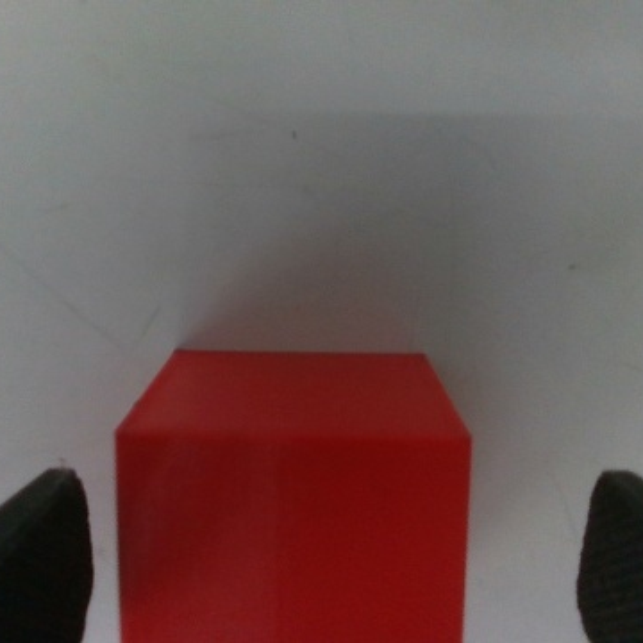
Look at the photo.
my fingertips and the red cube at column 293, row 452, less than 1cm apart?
nope

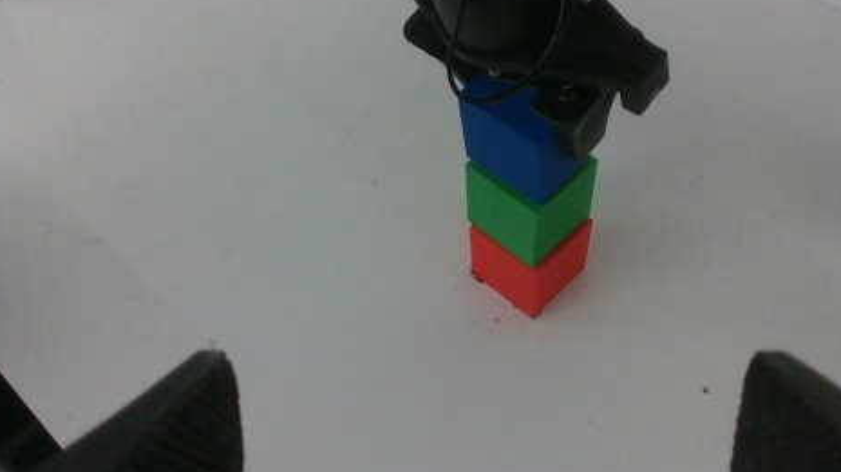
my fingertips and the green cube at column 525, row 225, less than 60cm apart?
yep

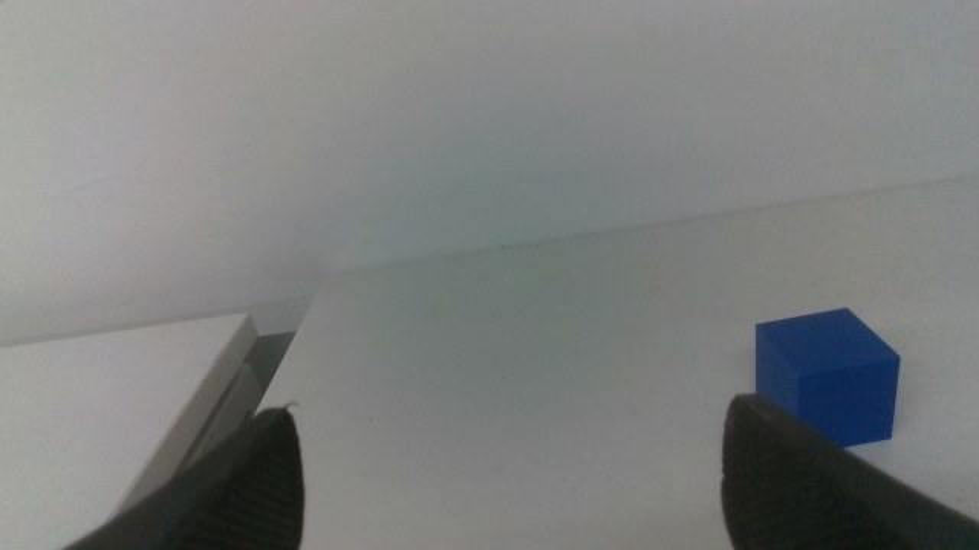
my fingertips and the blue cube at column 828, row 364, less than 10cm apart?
nope

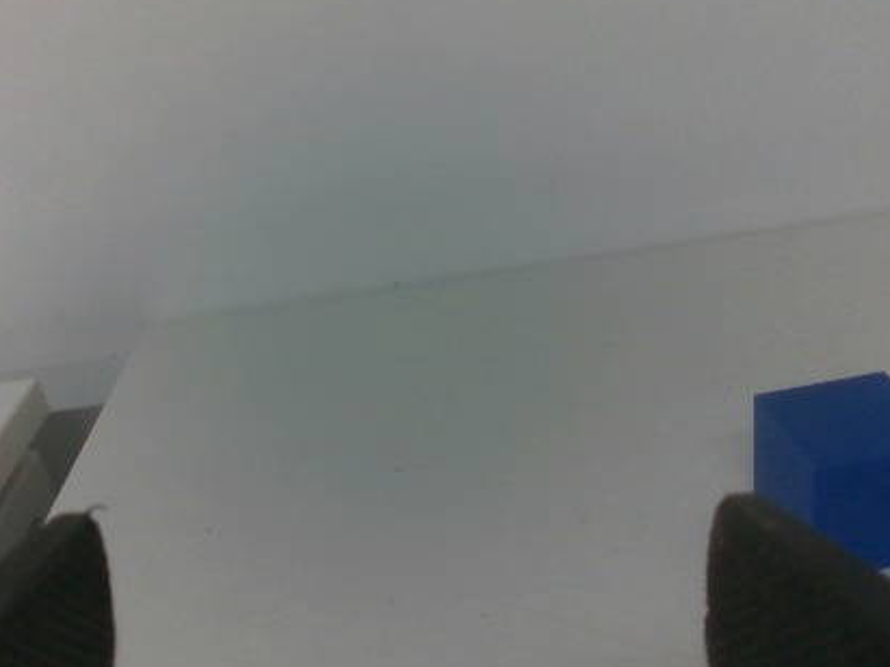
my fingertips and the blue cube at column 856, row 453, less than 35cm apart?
yep

